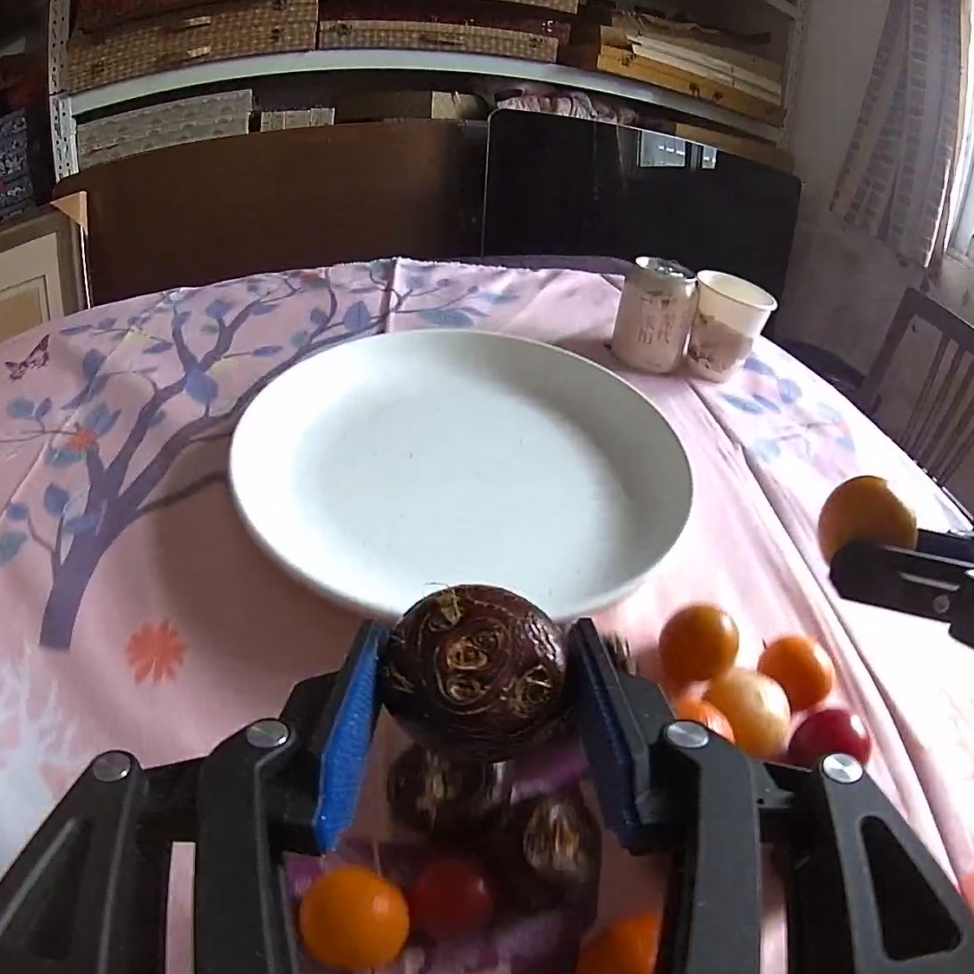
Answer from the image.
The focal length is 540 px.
Operator: I need to know which is nearer the camera, the empty white plate or the dark brown wrinkled fruit.
Robot: The dark brown wrinkled fruit
Operator: How much jaw opening does the dark brown wrinkled fruit require?
Robot: 4.0 centimeters
Operator: How far is the dark brown wrinkled fruit at pixel (475, 670) from the empty white plate at pixel (457, 470)?
Robot: 21.1 centimeters
